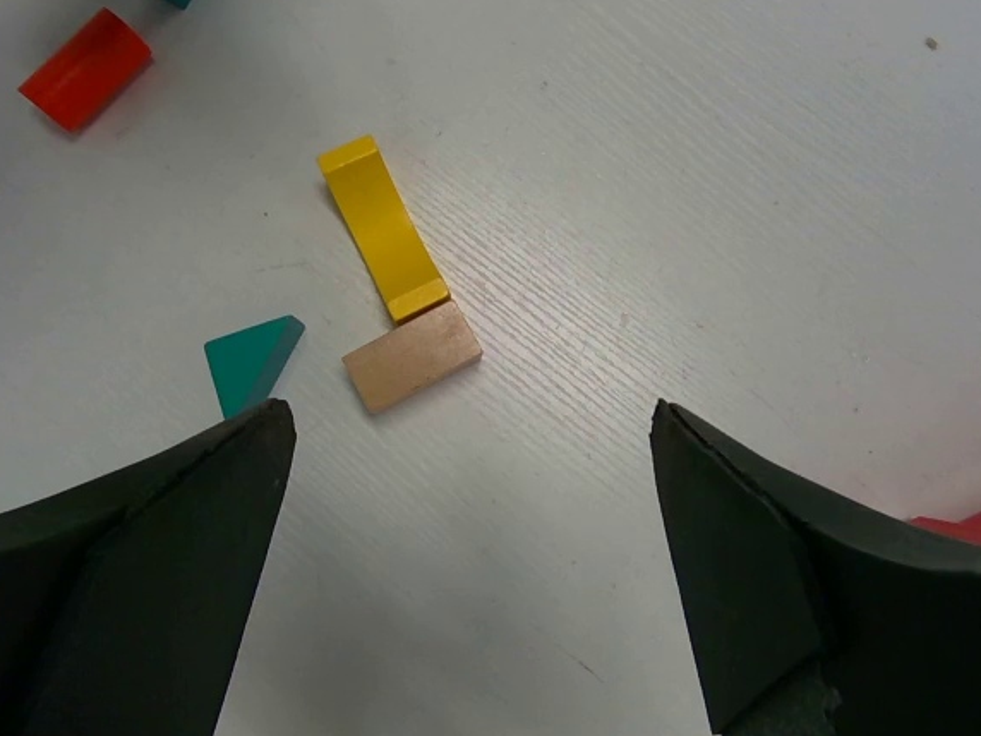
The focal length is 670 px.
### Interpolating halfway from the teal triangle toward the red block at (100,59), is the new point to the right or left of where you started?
Left

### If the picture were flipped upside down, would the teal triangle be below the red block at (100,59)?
No

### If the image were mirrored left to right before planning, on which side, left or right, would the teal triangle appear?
Right

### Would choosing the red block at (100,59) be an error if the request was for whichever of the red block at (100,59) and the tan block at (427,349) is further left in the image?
No

